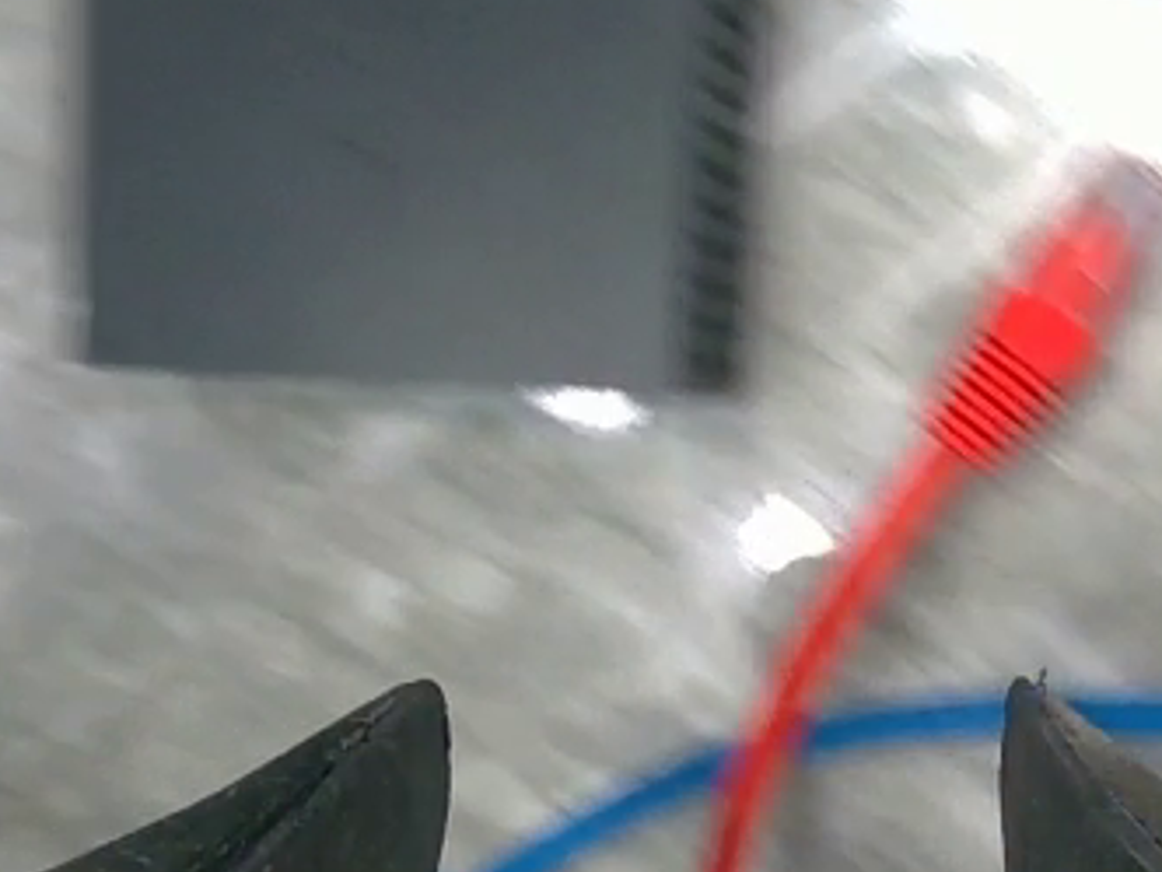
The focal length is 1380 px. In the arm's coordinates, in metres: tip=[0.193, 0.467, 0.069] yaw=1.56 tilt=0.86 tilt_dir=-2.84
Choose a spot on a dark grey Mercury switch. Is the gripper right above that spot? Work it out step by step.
Dark grey Mercury switch: at (425, 8)
Where the gripper would land: (853, 658)
Error right in the picture ≈ -0.051 m
Error up in the picture ≈ 0.088 m
Picture right, in the arm's axes = (cos(yaw), sin(yaw)) = (cos(1.56), sin(1.56)) = (0.011, 1.000)
Picture up, in the arm's axes = (-sin(yaw), cos(yaw)) = (-1.000, 0.011)
Move = error right × picture right + error up × picture up = -0.051 × (0.011, 1.000) + 0.088 × (-1.000, 0.011) = (-0.089, -0.050) m
Target = tip + move = (0.193, 0.467) + (-0.089, -0.050) = (0.104, 0.417) m
Length of the move = √((-0.089)² + (-0.050)²) = 0.102 m
Lined up (within 0.02 m)? 0.102 ≥ 0.02, so no
